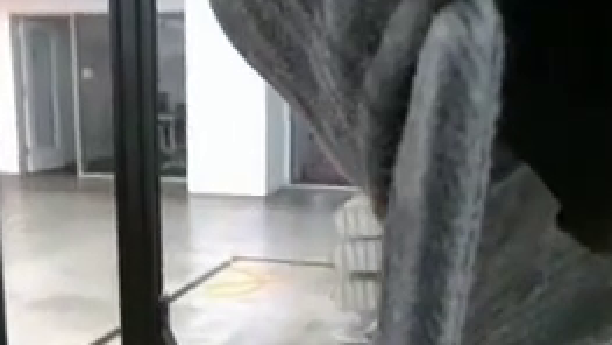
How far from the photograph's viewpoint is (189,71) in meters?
5.859

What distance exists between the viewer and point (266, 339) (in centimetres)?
381.1

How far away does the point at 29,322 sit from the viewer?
3.889m

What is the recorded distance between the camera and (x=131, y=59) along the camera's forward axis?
0.717 meters

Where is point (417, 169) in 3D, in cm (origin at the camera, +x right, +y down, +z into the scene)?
(1.1, 0.0, 7.2)

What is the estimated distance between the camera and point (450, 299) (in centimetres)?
7.3

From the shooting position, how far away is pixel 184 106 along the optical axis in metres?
5.880

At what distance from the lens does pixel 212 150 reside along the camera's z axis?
5935 mm

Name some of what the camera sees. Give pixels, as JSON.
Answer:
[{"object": "hat", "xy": [541, 80]}]

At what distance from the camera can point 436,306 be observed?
0.073 m

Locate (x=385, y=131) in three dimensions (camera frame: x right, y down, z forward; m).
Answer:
(0.008, -0.004, 0.081)
